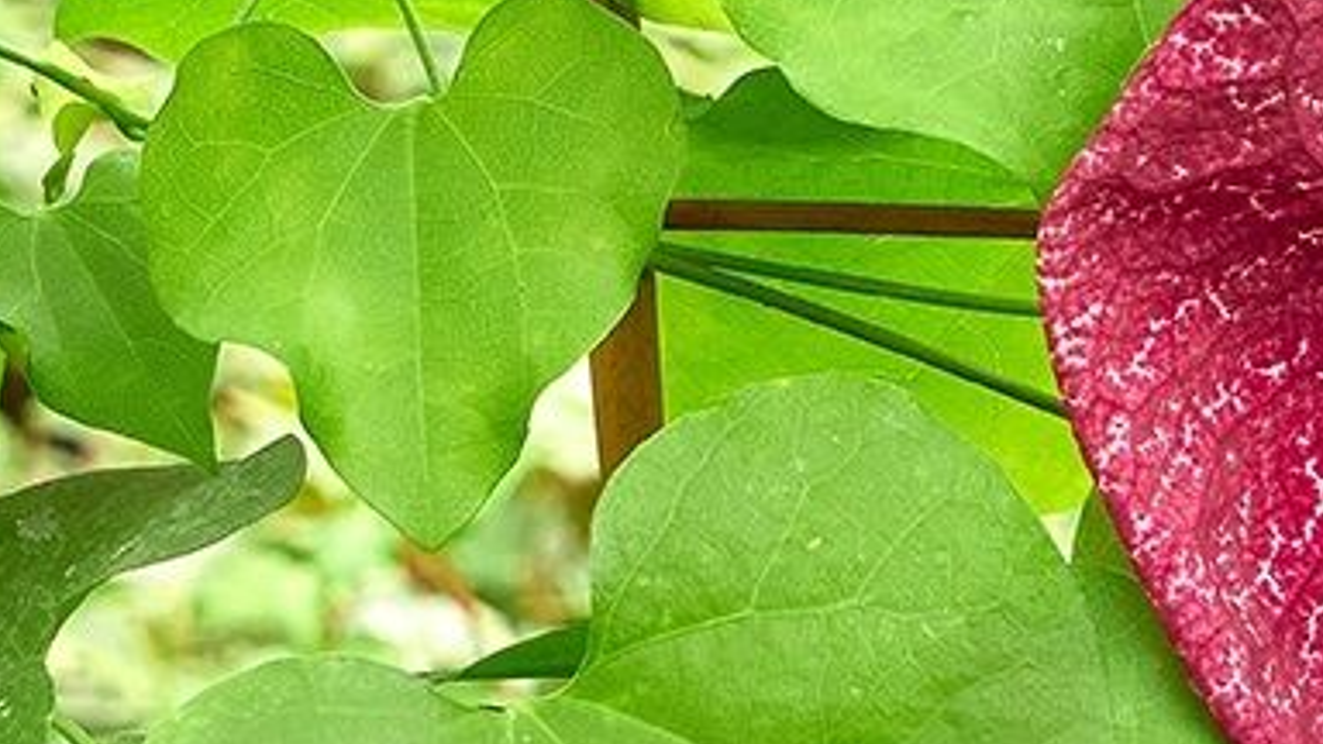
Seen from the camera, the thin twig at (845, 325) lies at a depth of 0.682 meters.
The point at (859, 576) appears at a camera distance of 0.613 meters.
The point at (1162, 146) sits 0.617 meters from the camera.
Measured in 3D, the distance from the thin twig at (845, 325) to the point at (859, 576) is 0.075 meters.
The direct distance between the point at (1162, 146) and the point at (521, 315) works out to 0.076 meters.
